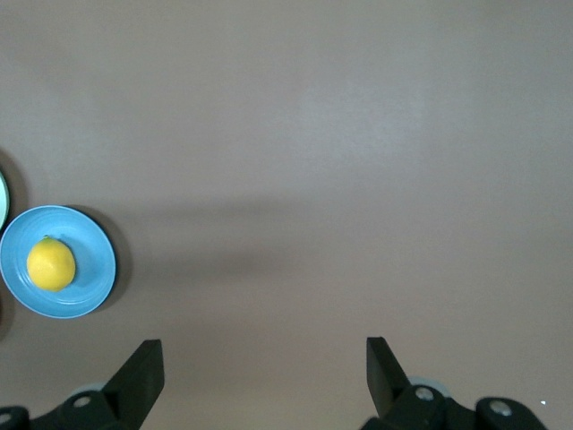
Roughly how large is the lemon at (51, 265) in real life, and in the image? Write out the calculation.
Real span ≈ 7.9 cm
Edges: (33, 247), (69, 283)
Span in the image = sqrt((69 - 33)^2 + (283 - 247)^2) = 51 px
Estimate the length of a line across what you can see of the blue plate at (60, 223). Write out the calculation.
Real span ≈ 19.5 cm
Edges: (58, 206), (58, 317)
Span in the image = 317 - 206 = 111 px
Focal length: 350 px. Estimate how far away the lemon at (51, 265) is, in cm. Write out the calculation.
Depth = focal length * real span / span in the image = 350 * 7.9 / 51 = 54.2 cm
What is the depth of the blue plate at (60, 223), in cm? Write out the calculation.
Depth = focal length * real span / span in the image = 350 * 19.5 / 111 = 61.5 cm
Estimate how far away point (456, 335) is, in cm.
60.9
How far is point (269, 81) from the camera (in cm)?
55.3
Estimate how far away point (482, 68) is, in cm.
54.1
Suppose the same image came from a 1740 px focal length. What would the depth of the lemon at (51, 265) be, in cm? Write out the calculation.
Depth = focal length * real span / span in the image = 1740 * 7.9 / 51 = 269.5 cm
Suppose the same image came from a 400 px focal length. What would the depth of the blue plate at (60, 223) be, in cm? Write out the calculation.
Depth = focal length * real span / span in the image = 400 * 19.5 / 111 = 70.3 cm
